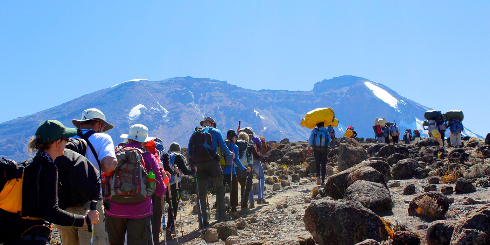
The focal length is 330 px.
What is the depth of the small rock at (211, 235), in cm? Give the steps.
Endpoints: (203, 235), (218, 235)
Actual span ≈ 24.8 cm
Span in pixels = 218 - 203 = 15 px
Distance = focal length · actual span / span in pixels = 330 · 24.8 / 15 = 545.6 cm
